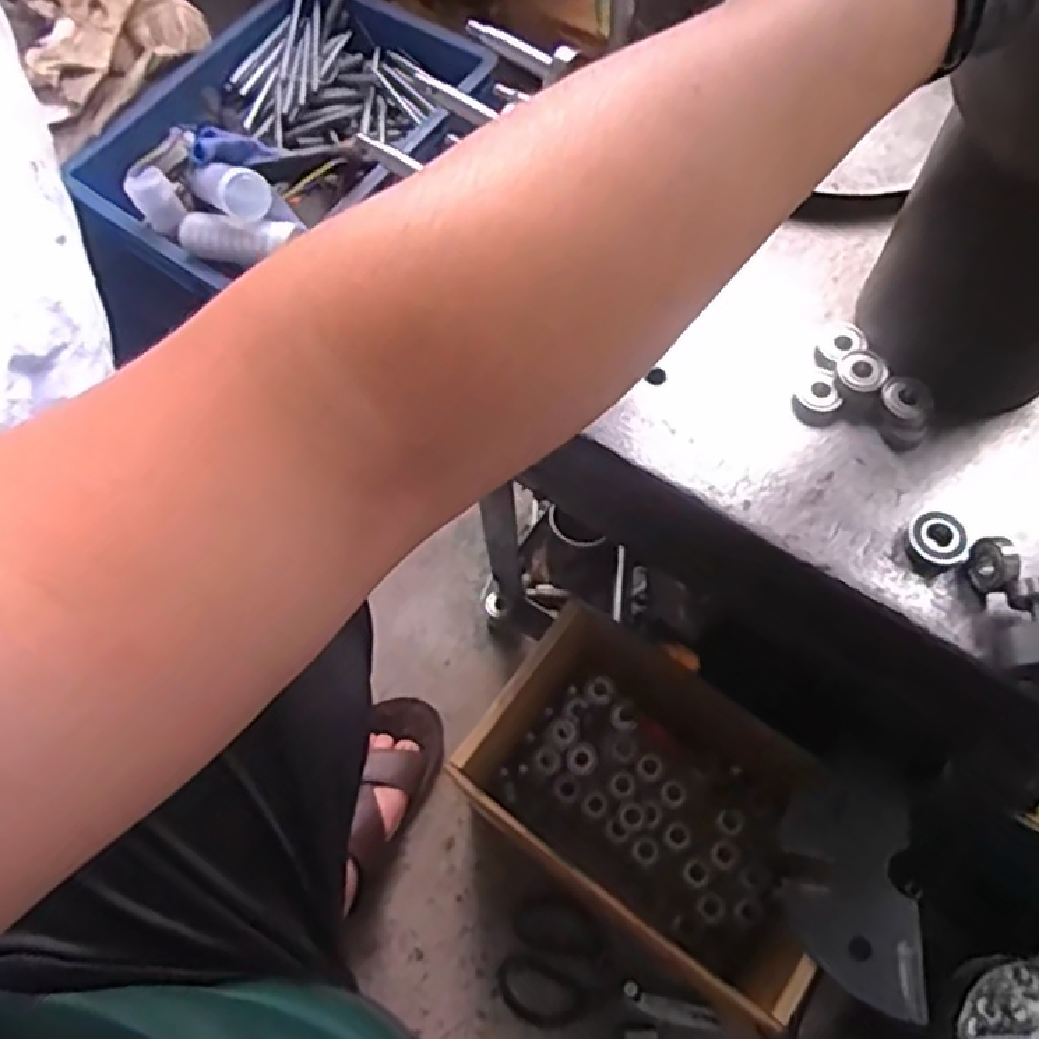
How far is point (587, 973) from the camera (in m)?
0.782
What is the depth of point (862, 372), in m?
0.526
